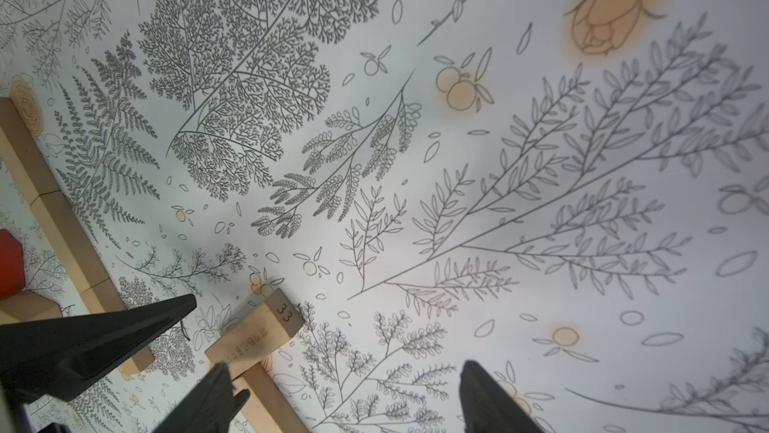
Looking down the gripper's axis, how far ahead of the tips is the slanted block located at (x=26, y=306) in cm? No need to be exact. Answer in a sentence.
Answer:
In the pointing direction, the distance still to close between the jaws and the slanted block located at (x=26, y=306) is 17cm.
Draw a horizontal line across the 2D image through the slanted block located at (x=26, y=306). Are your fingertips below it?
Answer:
Yes.
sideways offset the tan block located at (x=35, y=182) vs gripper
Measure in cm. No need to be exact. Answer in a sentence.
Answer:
Measured sideways from the fingers, the position of the tan block located at (x=35, y=182) is 24cm left.
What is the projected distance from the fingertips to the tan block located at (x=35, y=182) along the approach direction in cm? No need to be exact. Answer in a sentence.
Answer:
Moving straight along its axis, the tool tip reaches the level of the tan block located at (x=35, y=182) after 15cm.
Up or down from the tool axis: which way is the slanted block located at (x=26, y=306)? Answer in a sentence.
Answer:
For pointing at the slanted block located at (x=26, y=306), the required vertical shift in gripper coordinates is down.
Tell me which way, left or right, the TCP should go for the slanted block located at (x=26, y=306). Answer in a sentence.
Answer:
With respect to the fingers, the slanted block located at (x=26, y=306) is located on the left.
